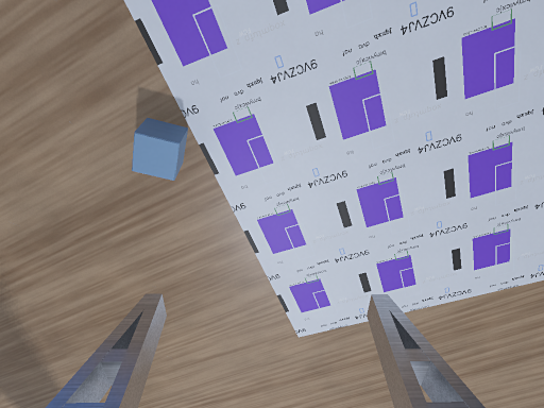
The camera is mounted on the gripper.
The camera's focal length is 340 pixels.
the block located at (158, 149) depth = 18.4 centimetres
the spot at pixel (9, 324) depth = 29.8 centimetres
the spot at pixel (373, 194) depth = 22.9 centimetres
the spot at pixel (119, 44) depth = 17.7 centimetres
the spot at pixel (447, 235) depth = 24.8 centimetres
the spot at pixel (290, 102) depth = 19.4 centimetres
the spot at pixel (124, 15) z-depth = 17.0 centimetres
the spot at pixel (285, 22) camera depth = 17.2 centimetres
